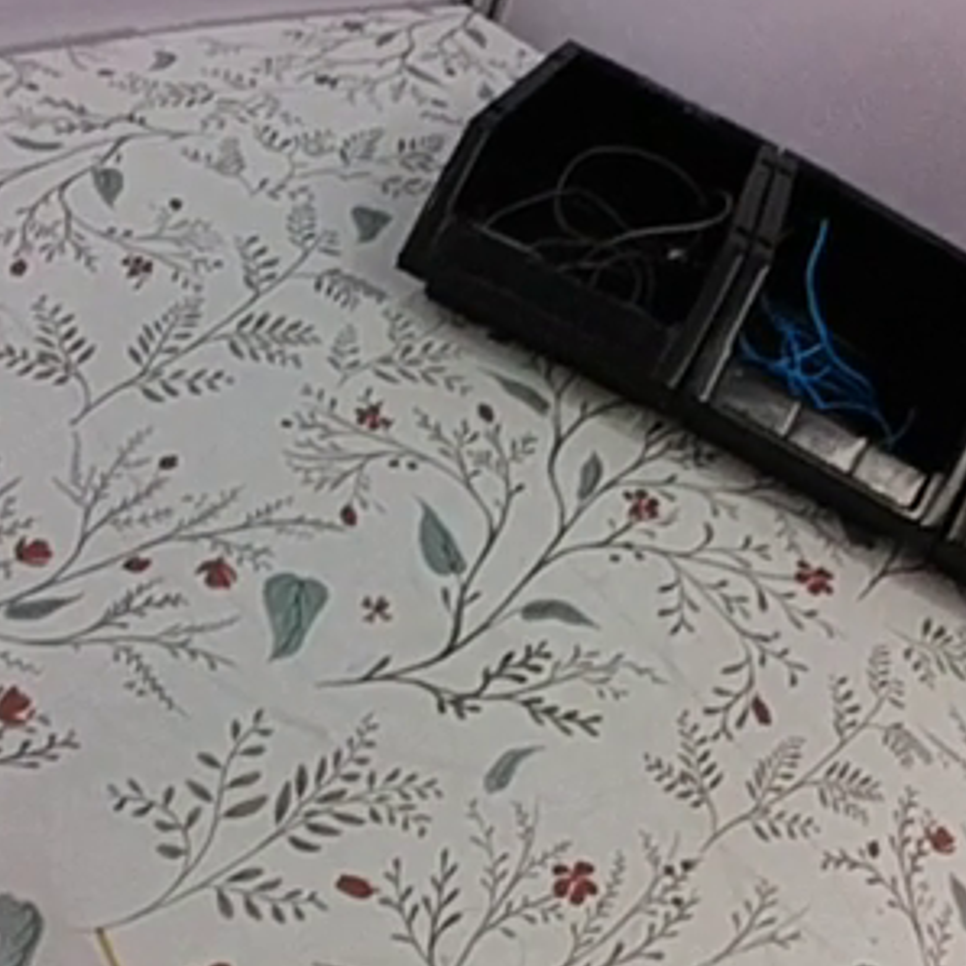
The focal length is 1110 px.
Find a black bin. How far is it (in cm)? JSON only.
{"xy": [588, 212], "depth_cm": 54.2}
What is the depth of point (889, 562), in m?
0.442
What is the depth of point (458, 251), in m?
0.422
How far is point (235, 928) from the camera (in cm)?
25.2
